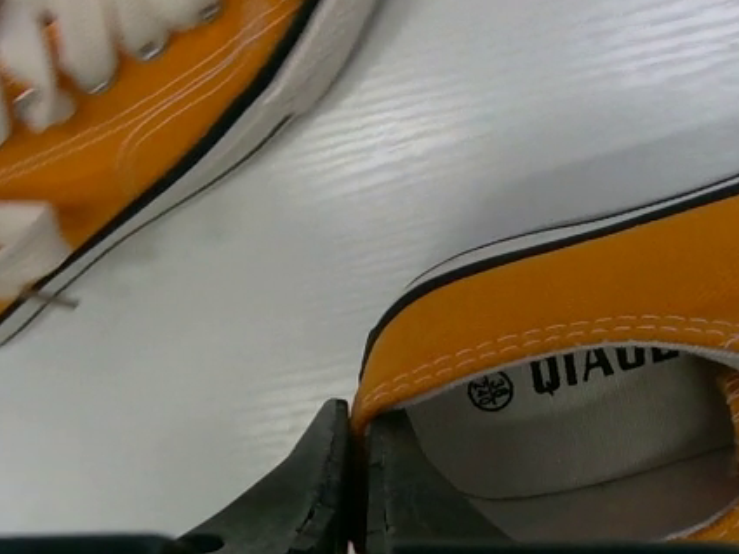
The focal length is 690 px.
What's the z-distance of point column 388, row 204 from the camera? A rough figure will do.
Roughly 20 cm from the viewpoint.
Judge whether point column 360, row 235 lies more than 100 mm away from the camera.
Yes.
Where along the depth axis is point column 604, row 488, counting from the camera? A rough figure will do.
Its depth is about 15 cm.
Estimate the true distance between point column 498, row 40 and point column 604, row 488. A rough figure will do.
approx 11 cm
